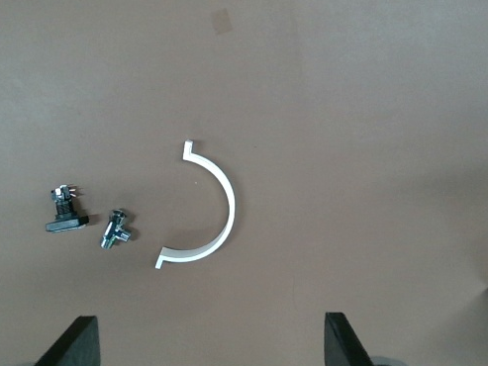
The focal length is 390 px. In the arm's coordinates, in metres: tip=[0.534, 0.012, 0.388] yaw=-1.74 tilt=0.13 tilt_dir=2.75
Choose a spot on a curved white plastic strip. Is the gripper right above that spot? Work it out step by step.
Curved white plastic strip: at (171, 255)
Spot straight below the gripper: (237, 163)
Error right in the picture ≈ -0.100 m
Error up in the picture ≈ -0.133 m
Picture right, in the arm's axes = (cos(yaw), sin(yaw)) = (cos(-1.74), sin(-1.74)) = (-0.168, -0.986)
Picture up, in the arm's axes = (-sin(yaw), cos(yaw)) = (0.986, -0.168)
Move = error right × picture right + error up × picture up = -0.100 × (-0.168, -0.986) + (-0.133) × (0.986, -0.168) = (-0.114, 0.121) m
Goal = tip + move = (0.534, 0.012) + (-0.114, 0.121) = (0.420, 0.133) m
Length of the move = √((-0.114)² + 0.121²) = 0.166 m
Lined up (within 0.02 m)? 0.166 ≥ 0.02, so no
